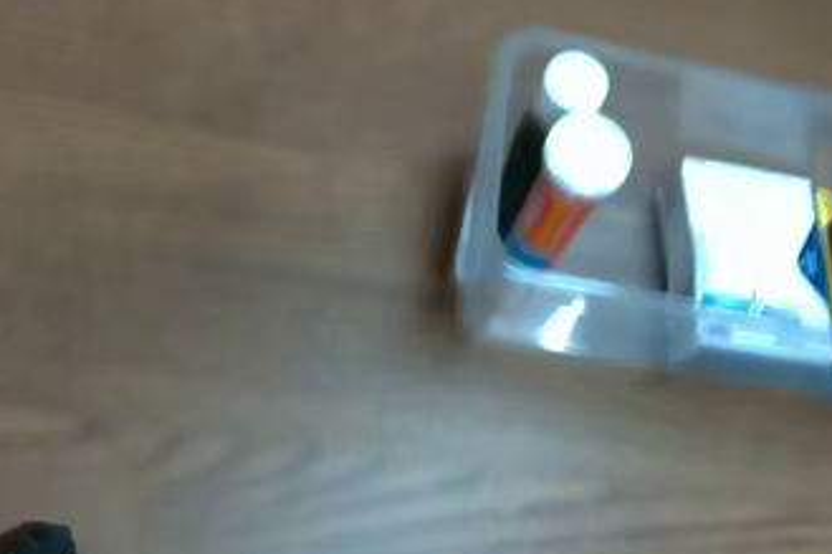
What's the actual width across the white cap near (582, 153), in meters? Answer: approx. 0.034 meters
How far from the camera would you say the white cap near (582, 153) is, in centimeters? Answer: approx. 31.7 centimeters
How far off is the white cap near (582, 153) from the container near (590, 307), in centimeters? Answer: approx. 7.8 centimeters
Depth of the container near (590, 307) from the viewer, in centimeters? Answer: approx. 36.4 centimeters
